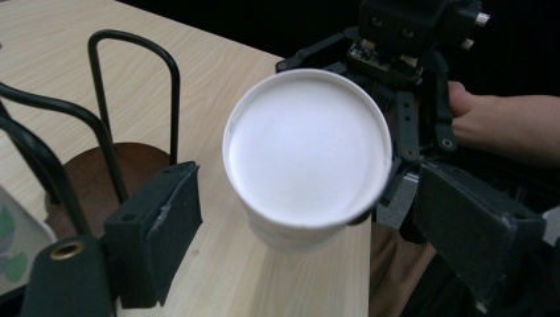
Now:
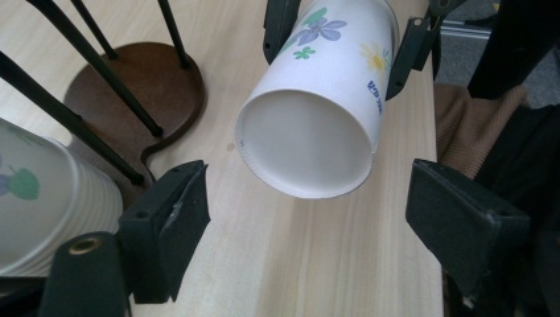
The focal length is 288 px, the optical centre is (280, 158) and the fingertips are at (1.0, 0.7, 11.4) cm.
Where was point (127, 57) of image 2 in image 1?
[124, 152]
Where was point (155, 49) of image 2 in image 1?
[149, 151]
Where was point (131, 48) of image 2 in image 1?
[129, 145]
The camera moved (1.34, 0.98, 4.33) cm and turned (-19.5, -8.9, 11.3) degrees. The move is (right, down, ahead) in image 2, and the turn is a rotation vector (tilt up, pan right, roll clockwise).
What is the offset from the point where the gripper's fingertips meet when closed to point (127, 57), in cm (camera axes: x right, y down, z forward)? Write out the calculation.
In image 1: (124, 152)
Lens distortion: small
Without the rotation = (124, 152) rotated by (19.5, 8.9, -11.3) degrees = (164, 81)
Parallax in x = 164 - 127 = 37 px
Pixels from centre = 164 - 280 = -116 px
Depth = (focal length * move right - pixels from centre * move ahead) / parallax = (288 * 1.34 - (-116) * 4.33) / 37 = (385.92 - (-502.28)) / 37 = 888.2 / 37 = 24.0 cm
Right of the camera ~ -12.9 cm
Down from the camera ~ -8.5 cm
From the fingertips = (right, down, depth) - fingertips = (-12.9, -8.5, 24.0) - (1.0, 0.7, 11.4) = (-13.9, -9.2, 12.6) cm
Would the fingertips close on that exact spot? no
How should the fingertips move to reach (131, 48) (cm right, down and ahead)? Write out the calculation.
In image 1: (129, 145)
Lens distortion: small
Without the rotation = (129, 145) rotated by (19.5, 8.9, -11.3) degrees = (166, 73)
Parallax in x = 166 - 131 = 35 px
Pixels from centre = 166 - 280 = -114 px
Depth = (focal length * move right - pixels from centre * move ahead) / parallax = (288 * 1.34 - (-114) * 4.33) / 35 = (385.92 - (-493.62)) / 35 = 879.54 / 35 = 25.1 cm
Right of the camera ~ -13.1 cm
Down from the camera ~ -9.7 cm
From the fingertips = (right, down, depth) - fingertips = (-13.1, -9.7, 25.1) - (1.0, 0.7, 11.4) = (-14.1, -10.4, 13.7) cm
Would the fingertips close on that exact spot? no
